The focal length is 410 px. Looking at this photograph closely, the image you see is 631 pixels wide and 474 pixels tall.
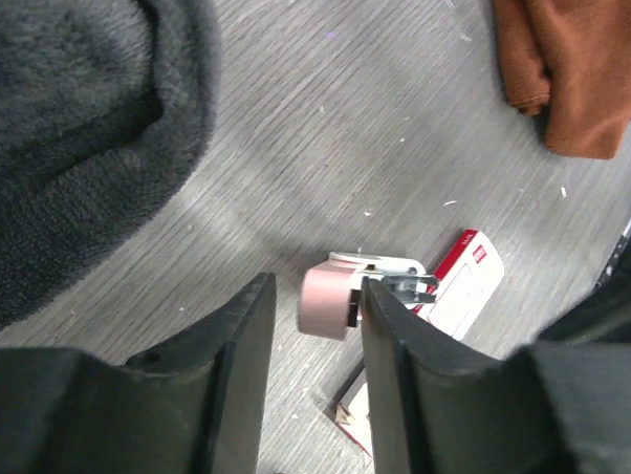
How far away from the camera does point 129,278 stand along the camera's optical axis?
15.3cm

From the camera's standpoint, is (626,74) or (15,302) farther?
(626,74)

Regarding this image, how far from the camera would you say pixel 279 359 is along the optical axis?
18.9 cm

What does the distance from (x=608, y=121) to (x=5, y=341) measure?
13.02 inches

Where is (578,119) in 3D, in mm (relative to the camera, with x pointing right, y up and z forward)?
(166, 74, 254)

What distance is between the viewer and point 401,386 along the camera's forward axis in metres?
0.07

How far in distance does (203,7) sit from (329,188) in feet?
0.37

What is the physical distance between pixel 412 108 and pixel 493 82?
71 millimetres

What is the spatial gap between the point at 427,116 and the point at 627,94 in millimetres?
136

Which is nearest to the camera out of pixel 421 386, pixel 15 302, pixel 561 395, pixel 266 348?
pixel 561 395

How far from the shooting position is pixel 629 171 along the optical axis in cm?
35.4

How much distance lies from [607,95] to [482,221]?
4.27 inches

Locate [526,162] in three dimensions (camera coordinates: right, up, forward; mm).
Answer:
(143, 51, 274)

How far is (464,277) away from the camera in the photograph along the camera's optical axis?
0.769 ft

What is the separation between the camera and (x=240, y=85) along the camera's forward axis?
16.8cm

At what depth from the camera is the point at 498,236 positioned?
26.4cm

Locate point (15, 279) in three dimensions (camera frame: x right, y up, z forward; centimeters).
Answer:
(-6.7, -0.9, 9.1)

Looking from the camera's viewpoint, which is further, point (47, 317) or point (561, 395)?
point (47, 317)

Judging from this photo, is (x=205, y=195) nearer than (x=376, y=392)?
No

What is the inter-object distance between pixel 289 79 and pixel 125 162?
104 millimetres

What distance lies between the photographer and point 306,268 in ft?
0.63

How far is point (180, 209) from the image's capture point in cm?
16.1

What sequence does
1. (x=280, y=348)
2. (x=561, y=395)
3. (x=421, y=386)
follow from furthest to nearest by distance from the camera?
(x=280, y=348)
(x=421, y=386)
(x=561, y=395)
